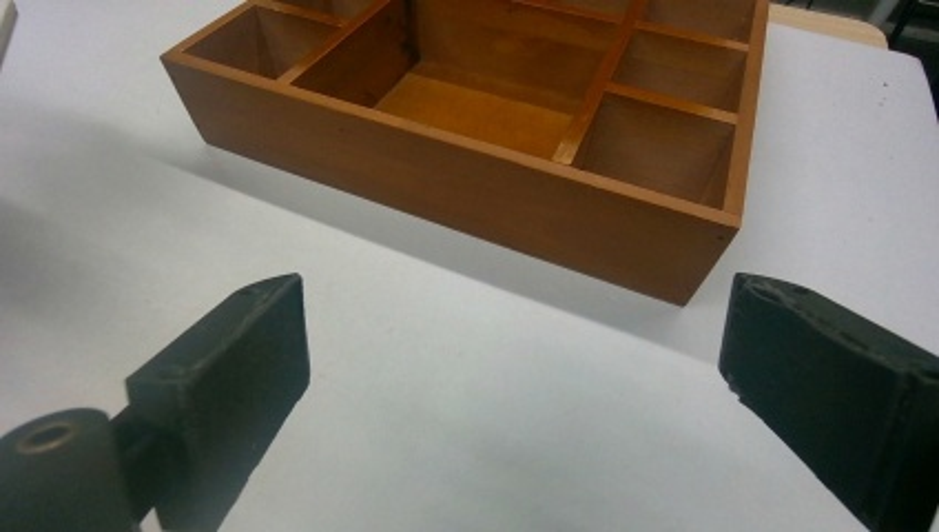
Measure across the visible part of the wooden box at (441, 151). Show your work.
Physical span: about 24.5 cm
Opposite edges: (233, 151), (749, 151)
Span in pixels = 749 - 233 = 516 px
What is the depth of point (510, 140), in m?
0.264
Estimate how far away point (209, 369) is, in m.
0.063
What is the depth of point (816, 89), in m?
0.305
